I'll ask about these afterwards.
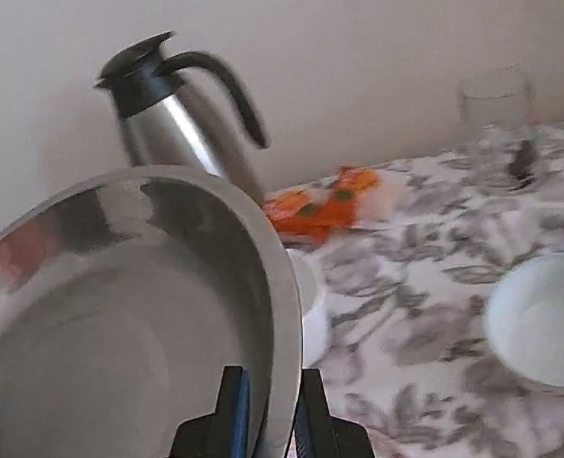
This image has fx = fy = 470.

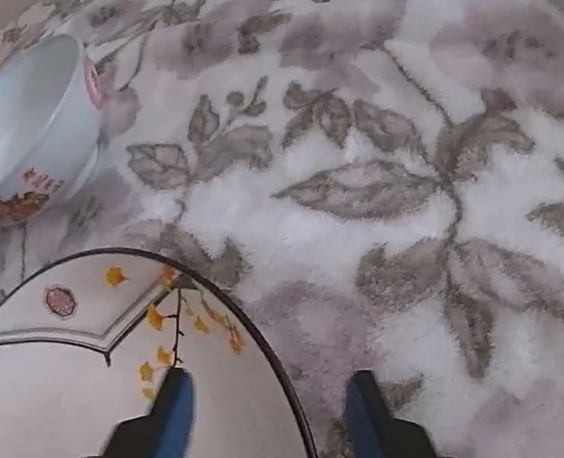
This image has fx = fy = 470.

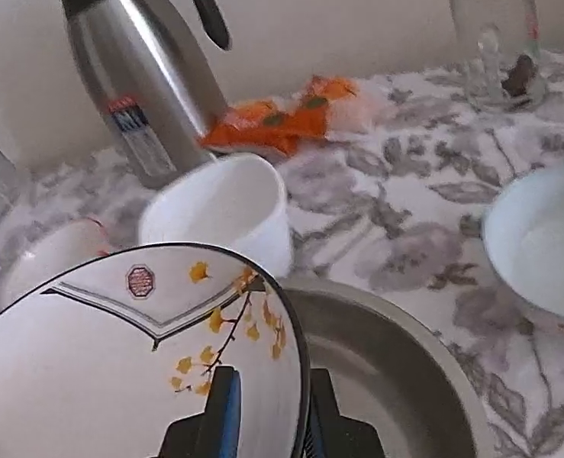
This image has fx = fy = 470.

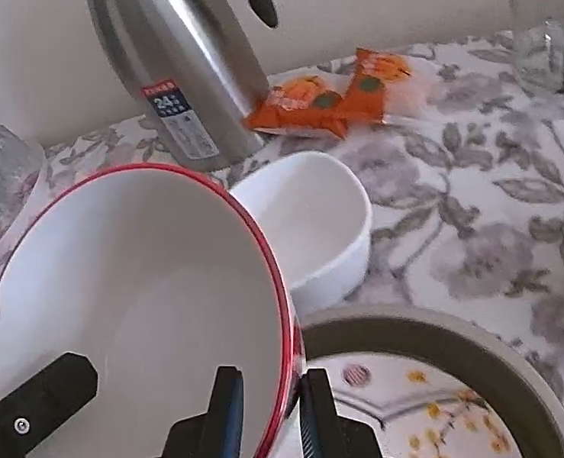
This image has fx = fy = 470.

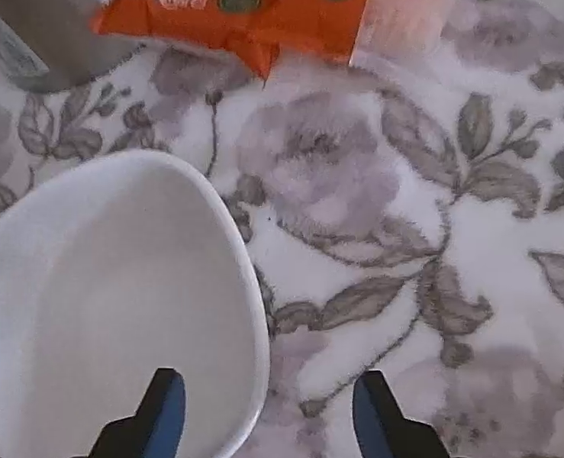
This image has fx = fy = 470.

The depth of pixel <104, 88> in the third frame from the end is 42.7cm.
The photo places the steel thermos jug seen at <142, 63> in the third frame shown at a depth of 41.4cm.
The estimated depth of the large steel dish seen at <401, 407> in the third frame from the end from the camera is 20.2cm.
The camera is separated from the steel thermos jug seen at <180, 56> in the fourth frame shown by 38.2cm.
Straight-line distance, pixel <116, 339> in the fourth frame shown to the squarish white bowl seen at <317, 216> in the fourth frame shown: 22.2cm.
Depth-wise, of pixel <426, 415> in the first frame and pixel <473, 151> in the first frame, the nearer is pixel <426, 415> in the first frame.
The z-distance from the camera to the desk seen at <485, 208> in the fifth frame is 18.6cm.
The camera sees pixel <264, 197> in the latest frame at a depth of 20.2cm.
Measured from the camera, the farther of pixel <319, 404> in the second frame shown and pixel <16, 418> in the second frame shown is pixel <16, 418> in the second frame shown.
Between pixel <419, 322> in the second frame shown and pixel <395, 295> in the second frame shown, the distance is 1.2cm.
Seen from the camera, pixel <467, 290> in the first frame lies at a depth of 38.4cm.
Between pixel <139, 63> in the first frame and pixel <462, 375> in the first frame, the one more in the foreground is pixel <462, 375> in the first frame.
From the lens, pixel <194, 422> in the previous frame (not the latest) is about 9.4cm away.
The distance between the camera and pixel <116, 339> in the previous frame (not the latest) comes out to 17.2cm.
